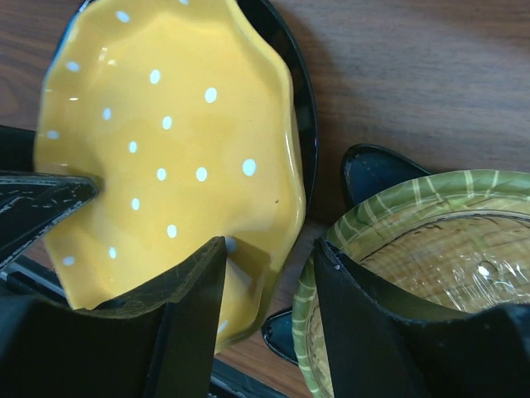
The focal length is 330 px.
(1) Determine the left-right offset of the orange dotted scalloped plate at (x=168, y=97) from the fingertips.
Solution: left by 5.2 cm
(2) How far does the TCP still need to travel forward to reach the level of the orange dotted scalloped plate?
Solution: 6.6 cm
